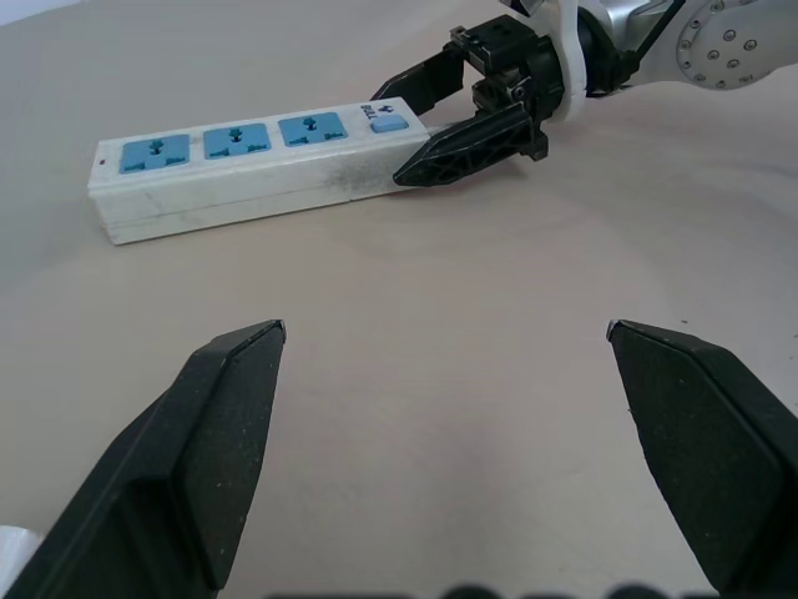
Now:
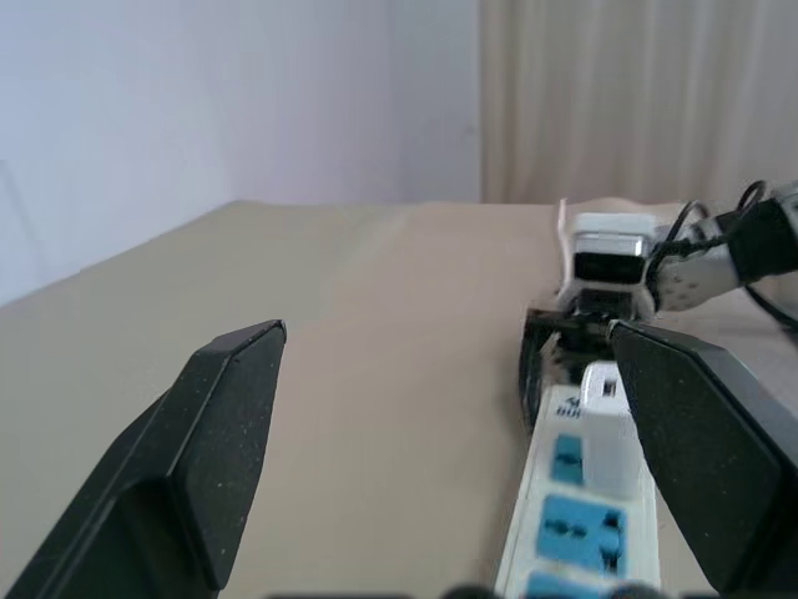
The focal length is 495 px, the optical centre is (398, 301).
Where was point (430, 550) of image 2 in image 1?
[407, 319]
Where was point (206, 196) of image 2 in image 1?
out of view
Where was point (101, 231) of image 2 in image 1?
out of view
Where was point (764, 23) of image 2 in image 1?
out of view
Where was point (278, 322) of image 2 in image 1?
on the gripper
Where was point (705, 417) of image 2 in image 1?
on the gripper
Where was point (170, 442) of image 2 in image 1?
on the gripper
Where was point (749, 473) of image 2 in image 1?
on the gripper
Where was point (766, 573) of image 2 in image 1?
on the gripper
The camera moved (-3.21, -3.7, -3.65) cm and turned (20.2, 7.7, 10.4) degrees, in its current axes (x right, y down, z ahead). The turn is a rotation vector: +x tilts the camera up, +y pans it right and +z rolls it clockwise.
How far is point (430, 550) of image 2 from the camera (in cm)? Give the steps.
In image 1: (407, 319)
Lens distortion: small
Corrected for the turn = (407, 319) rotated by (-20.2, -7.7, -10.4) degrees = (358, 508)
Disparity in x = 358 − 430 = -72 px
Pixels from centre = 358 − 398 = -40 px
Depth = (focal length × move right − pixels from centre × move ahead) / disparity = (495 × (-3.21) − (-40) × (-3.65)) / (-72) = (-1588.95 − 146) / (-72) = -1734.95 / (-72) = 24.1 cm
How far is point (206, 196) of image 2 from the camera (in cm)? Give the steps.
In image 1: out of view, so can't triangulate
Estimated depth ≈ 85.7 cm
